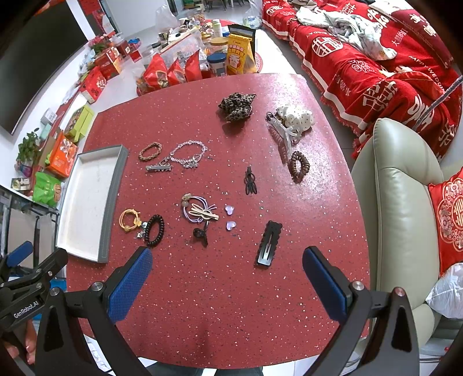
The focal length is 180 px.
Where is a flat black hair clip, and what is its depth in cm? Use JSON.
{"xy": [269, 242], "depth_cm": 30.0}
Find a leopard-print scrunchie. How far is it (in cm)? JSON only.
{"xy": [237, 106], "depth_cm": 38.0}
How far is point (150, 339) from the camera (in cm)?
25.7
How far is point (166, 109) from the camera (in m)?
0.45
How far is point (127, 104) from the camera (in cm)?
49.3
